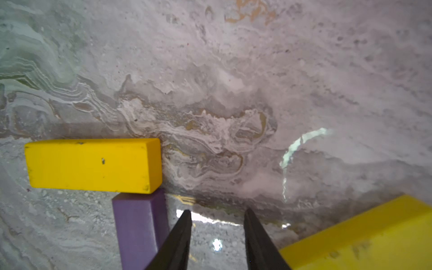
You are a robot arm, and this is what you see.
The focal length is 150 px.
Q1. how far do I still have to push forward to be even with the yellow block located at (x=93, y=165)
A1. Still 0.5 inches.

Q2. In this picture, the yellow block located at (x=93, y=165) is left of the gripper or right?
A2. I'd say left.

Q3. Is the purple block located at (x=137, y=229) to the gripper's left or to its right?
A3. Left, as far as I can tell.

